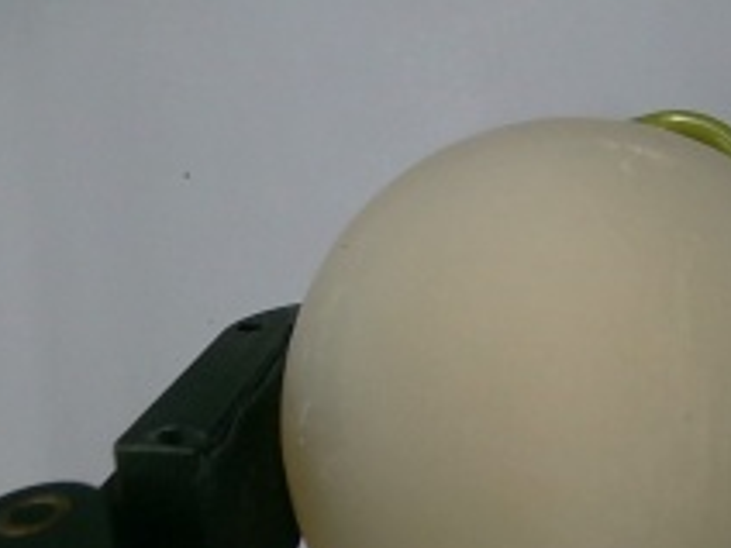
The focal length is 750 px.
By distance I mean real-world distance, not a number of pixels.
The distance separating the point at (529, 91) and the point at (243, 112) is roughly nine centimetres.
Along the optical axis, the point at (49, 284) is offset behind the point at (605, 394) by seventeen centimetres.
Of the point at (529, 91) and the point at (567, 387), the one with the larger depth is the point at (529, 91).
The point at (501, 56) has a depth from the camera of twenty-three centimetres.
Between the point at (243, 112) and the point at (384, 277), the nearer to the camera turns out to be the point at (384, 277).
